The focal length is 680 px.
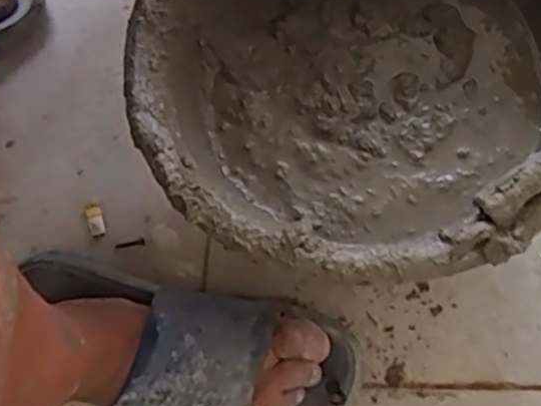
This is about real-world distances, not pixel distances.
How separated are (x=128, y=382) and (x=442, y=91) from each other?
0.269m

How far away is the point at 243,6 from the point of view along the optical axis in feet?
1.523

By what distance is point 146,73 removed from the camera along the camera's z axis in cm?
38.4

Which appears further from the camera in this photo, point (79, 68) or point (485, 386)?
point (79, 68)

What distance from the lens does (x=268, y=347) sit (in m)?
0.463

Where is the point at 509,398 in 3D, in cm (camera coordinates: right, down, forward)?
(17.1, 13.8, 48.6)

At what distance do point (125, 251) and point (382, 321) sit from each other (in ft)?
0.681

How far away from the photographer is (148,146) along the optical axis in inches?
14.64

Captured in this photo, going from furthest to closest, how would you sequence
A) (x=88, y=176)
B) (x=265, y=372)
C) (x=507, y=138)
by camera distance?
(x=88, y=176) > (x=265, y=372) > (x=507, y=138)

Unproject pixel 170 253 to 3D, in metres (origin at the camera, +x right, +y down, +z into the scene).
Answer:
(-0.076, 0.037, 0.552)

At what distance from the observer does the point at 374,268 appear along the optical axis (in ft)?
1.102

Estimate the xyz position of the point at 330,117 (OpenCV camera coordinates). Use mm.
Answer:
(39, -56, 432)

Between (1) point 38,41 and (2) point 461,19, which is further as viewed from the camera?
(1) point 38,41

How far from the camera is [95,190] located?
57.2 cm

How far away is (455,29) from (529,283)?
0.203 m

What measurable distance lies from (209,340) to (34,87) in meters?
0.299

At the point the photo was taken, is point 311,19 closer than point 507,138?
No

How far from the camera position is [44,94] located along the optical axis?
613 millimetres

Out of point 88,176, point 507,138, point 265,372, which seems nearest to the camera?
point 507,138

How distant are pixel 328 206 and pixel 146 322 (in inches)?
5.54

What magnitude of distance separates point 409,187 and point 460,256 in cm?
9.6

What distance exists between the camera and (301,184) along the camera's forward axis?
0.429 metres

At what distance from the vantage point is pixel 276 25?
466mm
